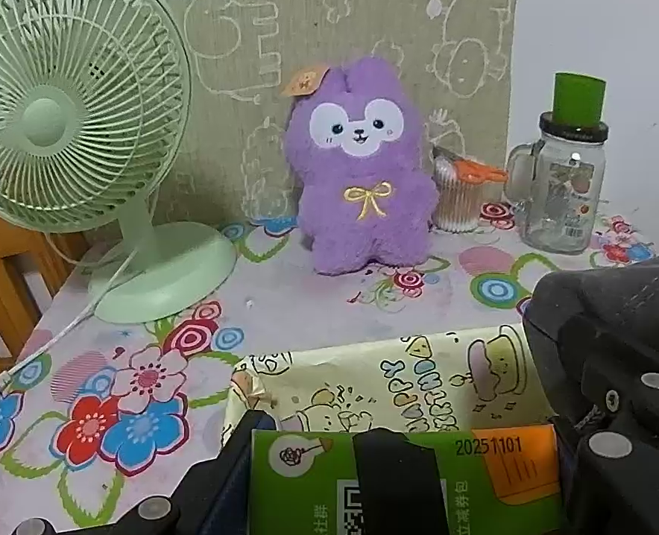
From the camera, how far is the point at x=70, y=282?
~492 mm
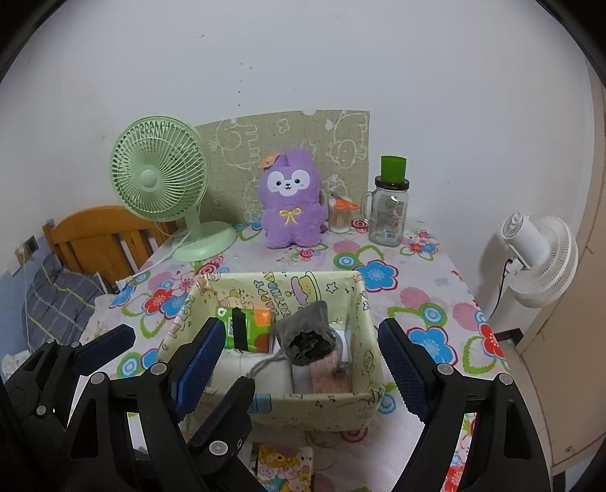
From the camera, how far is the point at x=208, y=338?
~93 mm
